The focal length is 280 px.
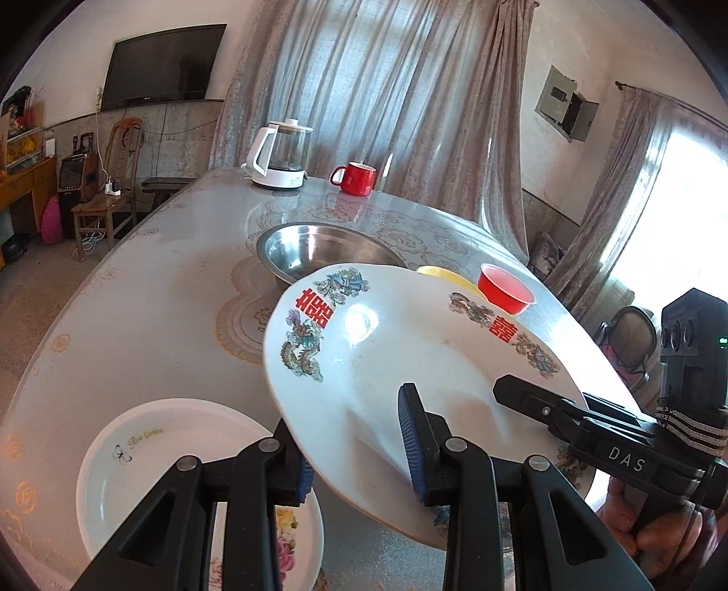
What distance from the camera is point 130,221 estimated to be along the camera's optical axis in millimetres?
1503

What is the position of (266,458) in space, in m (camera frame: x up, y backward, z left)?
(-0.040, -0.070, 0.027)

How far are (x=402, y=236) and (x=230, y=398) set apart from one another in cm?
49.9

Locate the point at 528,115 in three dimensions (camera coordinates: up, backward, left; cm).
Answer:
(175.6, -161.7, -143.7)

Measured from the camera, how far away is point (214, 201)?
47.4 centimetres

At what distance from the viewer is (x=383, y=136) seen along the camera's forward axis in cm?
160.8

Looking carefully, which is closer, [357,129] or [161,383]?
[161,383]

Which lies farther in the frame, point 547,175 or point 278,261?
point 547,175

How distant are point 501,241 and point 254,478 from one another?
2.23 m

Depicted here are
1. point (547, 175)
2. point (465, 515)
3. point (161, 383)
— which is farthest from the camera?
point (547, 175)

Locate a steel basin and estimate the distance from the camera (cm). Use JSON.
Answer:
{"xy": [319, 248], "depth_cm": 35.3}

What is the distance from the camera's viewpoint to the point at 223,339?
0.24 metres

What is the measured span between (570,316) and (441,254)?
0.41 metres

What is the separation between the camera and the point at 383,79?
4.348ft

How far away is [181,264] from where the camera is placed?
0.30 metres

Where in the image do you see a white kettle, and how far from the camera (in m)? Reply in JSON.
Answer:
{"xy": [280, 157], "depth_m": 0.564}

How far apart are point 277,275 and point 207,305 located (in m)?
0.09

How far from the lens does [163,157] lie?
4.630 ft

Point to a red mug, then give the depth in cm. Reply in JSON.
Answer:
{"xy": [357, 178], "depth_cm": 70.9}

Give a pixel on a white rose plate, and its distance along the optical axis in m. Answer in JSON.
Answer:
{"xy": [150, 464], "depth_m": 0.123}

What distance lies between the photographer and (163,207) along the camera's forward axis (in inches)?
15.77
